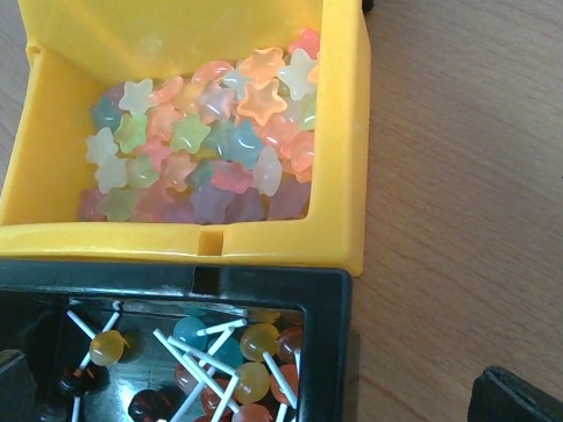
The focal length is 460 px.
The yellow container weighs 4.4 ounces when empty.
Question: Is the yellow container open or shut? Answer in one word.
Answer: Open

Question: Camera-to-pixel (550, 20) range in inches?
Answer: About 7.3 inches

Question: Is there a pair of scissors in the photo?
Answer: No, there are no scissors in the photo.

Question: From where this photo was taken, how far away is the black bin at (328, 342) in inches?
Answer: About 3.9 inches

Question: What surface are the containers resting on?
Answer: A brown wood-grain surface

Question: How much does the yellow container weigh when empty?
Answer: 4.4 ounces

